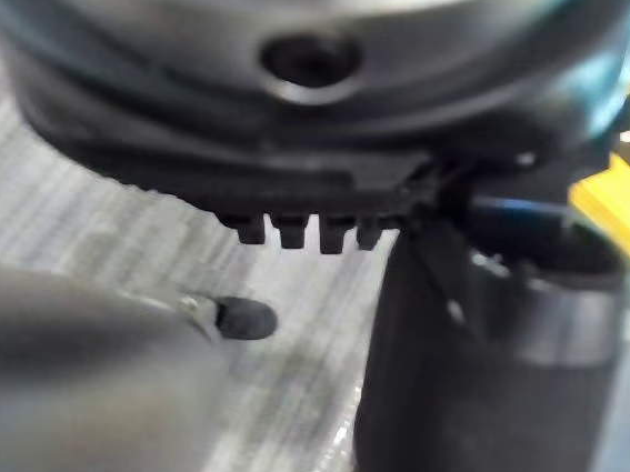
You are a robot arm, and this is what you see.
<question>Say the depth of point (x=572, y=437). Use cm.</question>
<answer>The camera is 4.1 cm from point (x=572, y=437).</answer>
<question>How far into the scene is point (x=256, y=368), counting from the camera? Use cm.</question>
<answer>56.9 cm, roughly.</answer>
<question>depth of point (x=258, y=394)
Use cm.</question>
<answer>Depth: 56.7 cm.</answer>
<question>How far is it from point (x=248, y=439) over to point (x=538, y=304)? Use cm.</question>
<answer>Around 63.6 cm, point to point.</answer>
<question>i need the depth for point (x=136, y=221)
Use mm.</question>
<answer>Somewhere near 552 mm.</answer>
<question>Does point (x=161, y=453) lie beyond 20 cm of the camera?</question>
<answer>no</answer>
